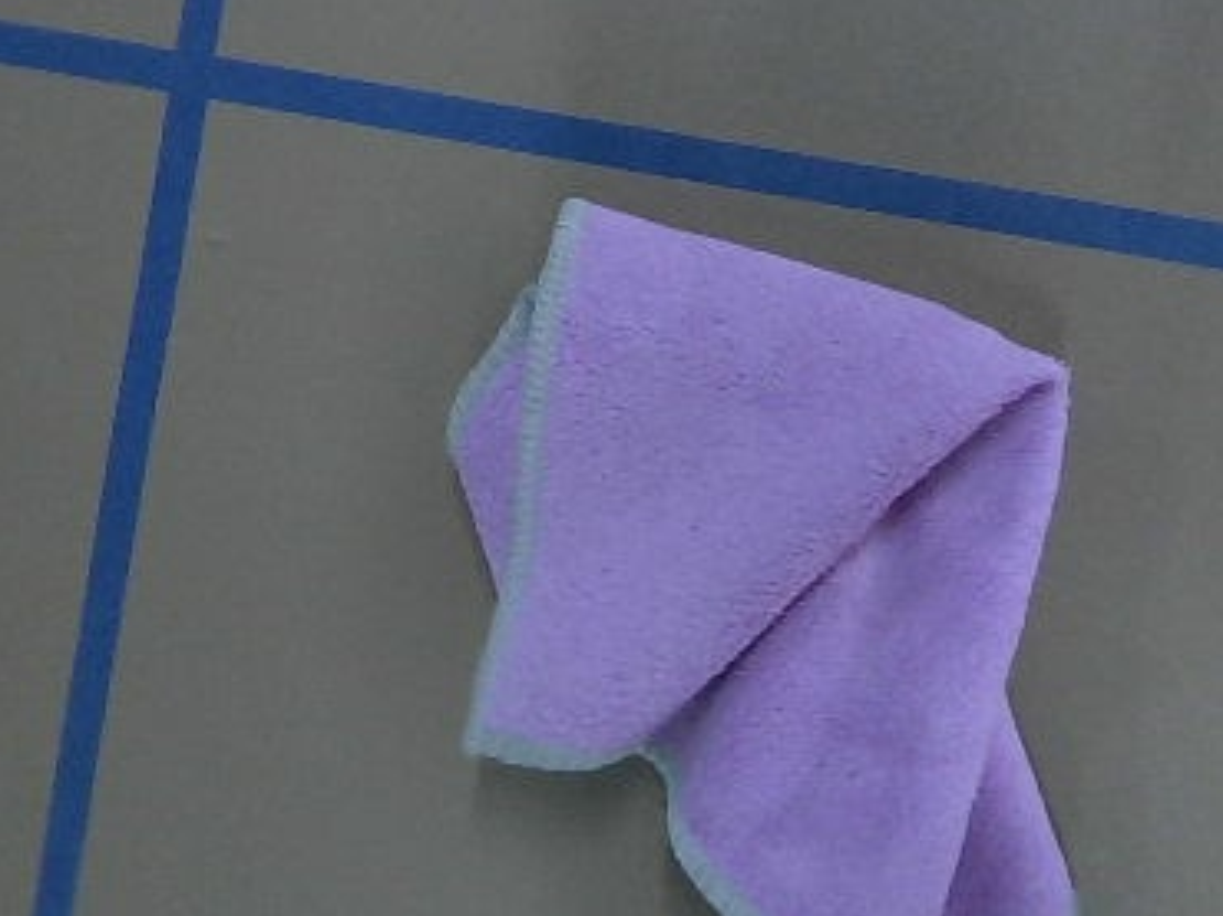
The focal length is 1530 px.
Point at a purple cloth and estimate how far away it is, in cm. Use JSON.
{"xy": [755, 474], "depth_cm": 31.8}
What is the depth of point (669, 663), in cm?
31.9
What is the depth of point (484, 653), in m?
0.333
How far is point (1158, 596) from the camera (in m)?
0.341
